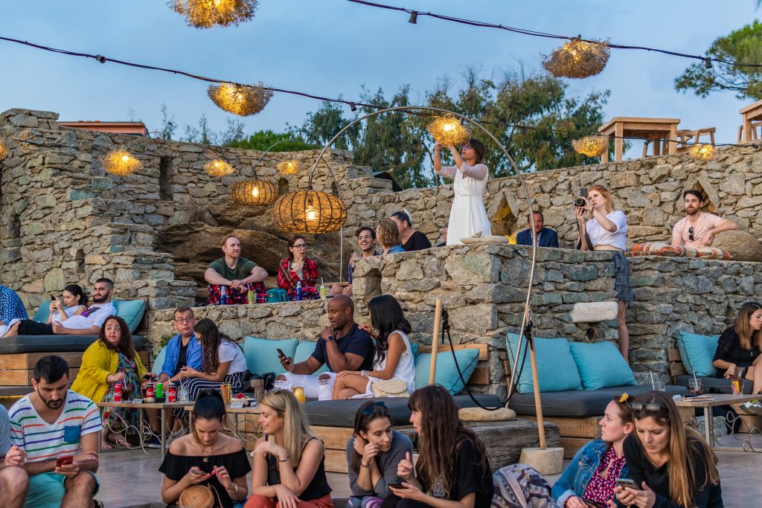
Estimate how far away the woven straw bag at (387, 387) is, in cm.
639.5
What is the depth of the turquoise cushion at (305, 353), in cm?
778.9
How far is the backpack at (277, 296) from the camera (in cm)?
922.7
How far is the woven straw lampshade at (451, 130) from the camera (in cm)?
782.0
